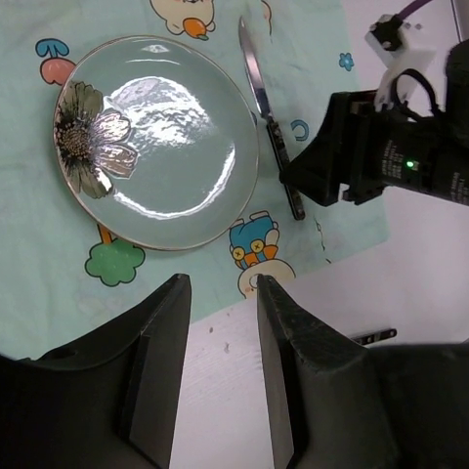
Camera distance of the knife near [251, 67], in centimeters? Roughly 42.4 centimeters from the viewpoint.
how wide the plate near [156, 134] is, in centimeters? About 20.4 centimeters.
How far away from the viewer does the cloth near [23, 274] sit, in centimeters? I'd say 31.3 centimeters.
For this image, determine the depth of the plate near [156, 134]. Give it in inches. Somewhere near 14.5 inches.
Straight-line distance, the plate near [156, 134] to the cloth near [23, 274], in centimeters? Estimated: 17.2 centimeters.
